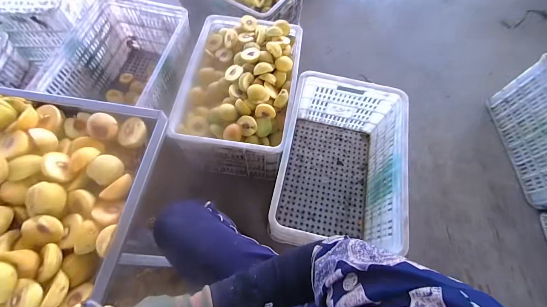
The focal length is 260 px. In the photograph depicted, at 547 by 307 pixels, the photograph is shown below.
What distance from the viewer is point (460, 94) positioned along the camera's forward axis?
1.147 m

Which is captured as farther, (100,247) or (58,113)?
(58,113)

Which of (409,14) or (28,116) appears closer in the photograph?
(28,116)

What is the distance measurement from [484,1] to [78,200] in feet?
6.618

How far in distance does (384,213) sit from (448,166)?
43.6 centimetres

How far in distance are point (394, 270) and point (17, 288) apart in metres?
0.544

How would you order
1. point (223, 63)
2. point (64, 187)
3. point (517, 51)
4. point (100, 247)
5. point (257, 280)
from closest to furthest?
point (257, 280), point (100, 247), point (64, 187), point (223, 63), point (517, 51)

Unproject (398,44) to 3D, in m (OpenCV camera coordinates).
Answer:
(0.623, -0.542, 1.285)

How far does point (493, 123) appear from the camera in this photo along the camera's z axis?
1.083 m

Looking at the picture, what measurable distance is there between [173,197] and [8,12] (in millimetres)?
868

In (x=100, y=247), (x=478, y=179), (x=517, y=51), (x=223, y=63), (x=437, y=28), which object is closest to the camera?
(x=100, y=247)

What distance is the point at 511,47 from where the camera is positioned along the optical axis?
118.3cm

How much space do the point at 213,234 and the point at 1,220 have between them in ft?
1.179

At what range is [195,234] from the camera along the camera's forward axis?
0.478 m

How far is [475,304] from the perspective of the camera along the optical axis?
0.168m

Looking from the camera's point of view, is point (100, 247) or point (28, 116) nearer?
point (100, 247)

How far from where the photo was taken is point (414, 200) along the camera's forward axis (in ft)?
3.190

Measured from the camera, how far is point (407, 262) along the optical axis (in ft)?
0.797

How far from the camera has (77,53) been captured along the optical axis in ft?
2.951

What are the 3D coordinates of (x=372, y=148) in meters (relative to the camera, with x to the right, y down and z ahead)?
(0.384, -0.019, 1.000)

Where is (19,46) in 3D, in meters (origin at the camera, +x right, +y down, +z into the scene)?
(-0.931, -0.394, 0.945)

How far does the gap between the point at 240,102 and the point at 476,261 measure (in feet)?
3.119

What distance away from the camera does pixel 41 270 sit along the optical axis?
0.438 meters
